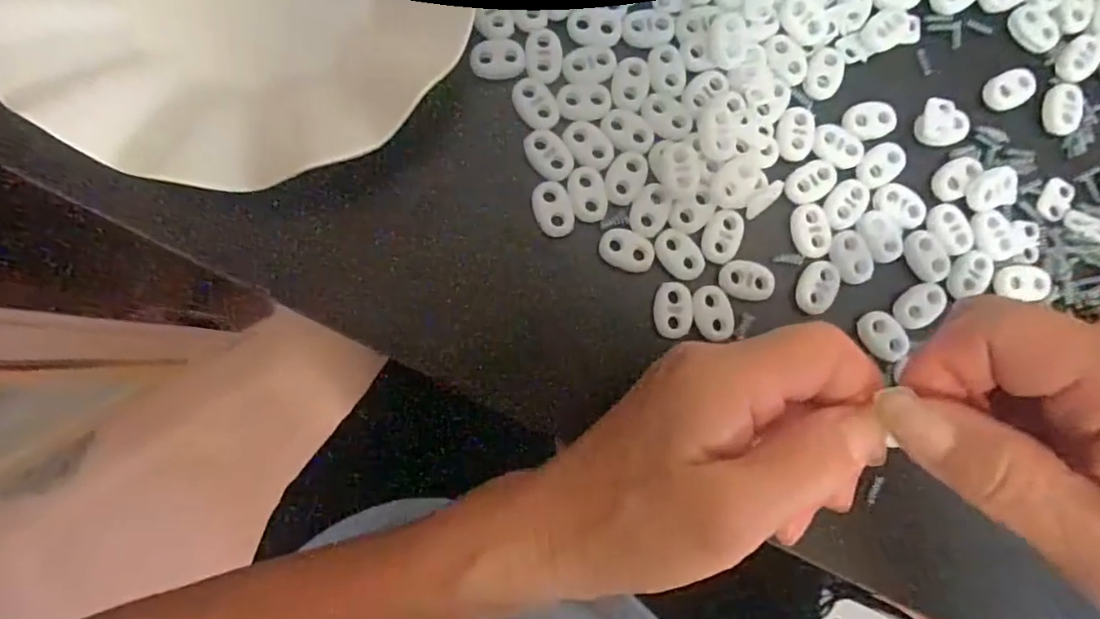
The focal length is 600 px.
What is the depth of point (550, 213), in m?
0.239
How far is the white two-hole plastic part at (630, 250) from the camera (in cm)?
24.1
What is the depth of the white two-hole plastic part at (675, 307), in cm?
24.0
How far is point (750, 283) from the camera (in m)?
0.241
